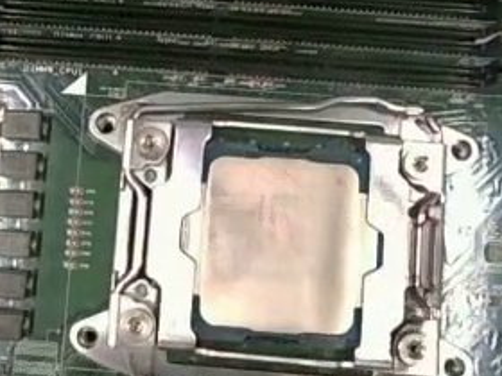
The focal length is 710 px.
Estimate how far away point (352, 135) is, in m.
0.18
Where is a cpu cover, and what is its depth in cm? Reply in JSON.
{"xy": [156, 237], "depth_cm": 18.1}
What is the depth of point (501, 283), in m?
0.18
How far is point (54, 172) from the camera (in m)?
0.19
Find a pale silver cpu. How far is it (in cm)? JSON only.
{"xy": [278, 247], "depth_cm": 17.8}
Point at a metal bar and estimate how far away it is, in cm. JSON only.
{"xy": [327, 106], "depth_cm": 18.7}
